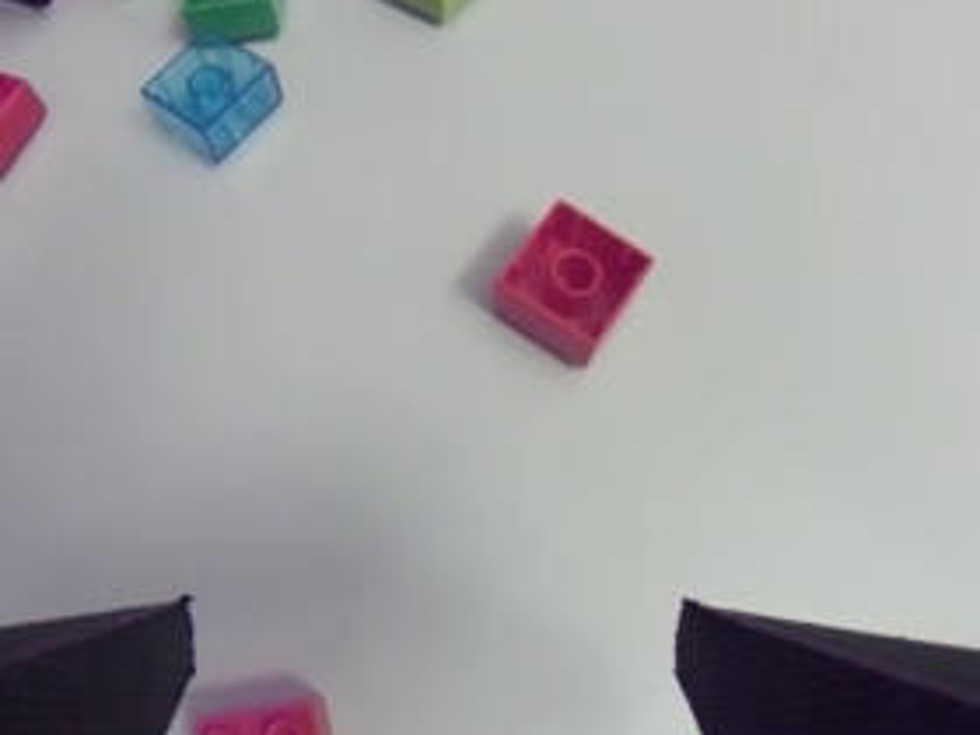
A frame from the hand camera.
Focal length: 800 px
distance camera the red duplo brick at (x=565, y=285)
8.5 inches.
What's the minimum gripper opening that fits around the red duplo brick at (x=565, y=285)?
1.2 inches.
